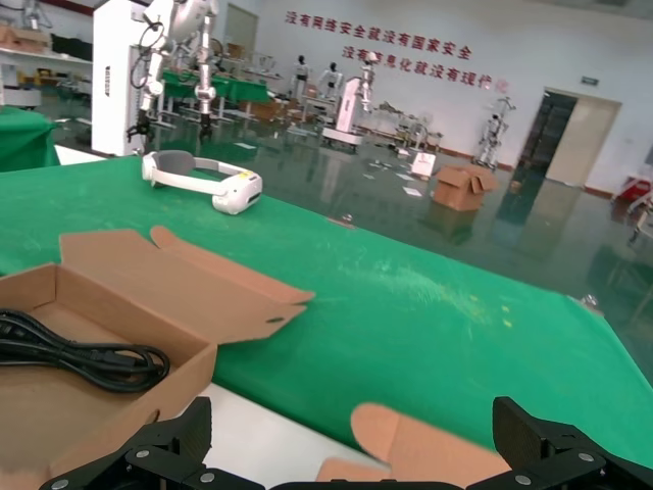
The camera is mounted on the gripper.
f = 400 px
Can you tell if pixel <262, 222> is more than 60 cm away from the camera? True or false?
True
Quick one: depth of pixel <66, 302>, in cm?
48.2 cm
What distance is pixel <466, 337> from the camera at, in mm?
599 mm
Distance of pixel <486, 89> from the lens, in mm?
5720 mm
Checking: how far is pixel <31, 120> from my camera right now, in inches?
48.9 in
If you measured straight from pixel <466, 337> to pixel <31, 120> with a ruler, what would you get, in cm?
141.6 cm
